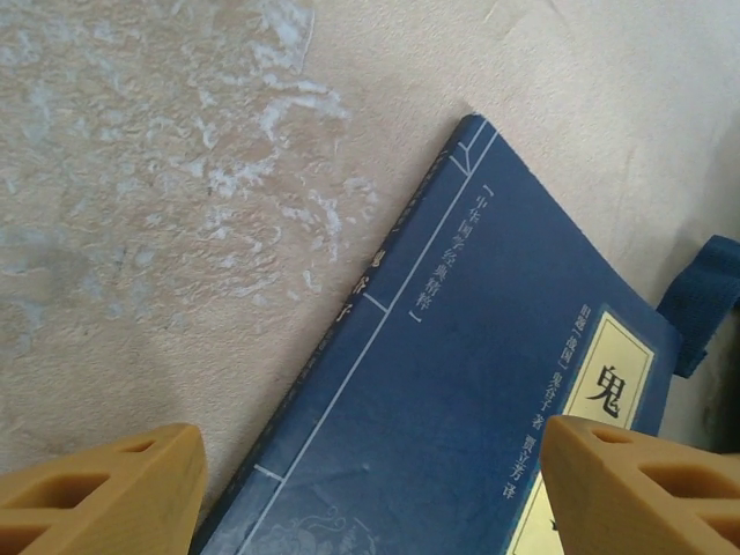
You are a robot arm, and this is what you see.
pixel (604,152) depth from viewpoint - 0.18 metres.
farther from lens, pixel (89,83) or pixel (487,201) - Pixel (487,201).
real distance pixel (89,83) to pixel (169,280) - 0.04 metres.
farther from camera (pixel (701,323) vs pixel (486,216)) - Pixel (701,323).
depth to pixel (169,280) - 0.10 metres.
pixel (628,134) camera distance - 0.19 metres.
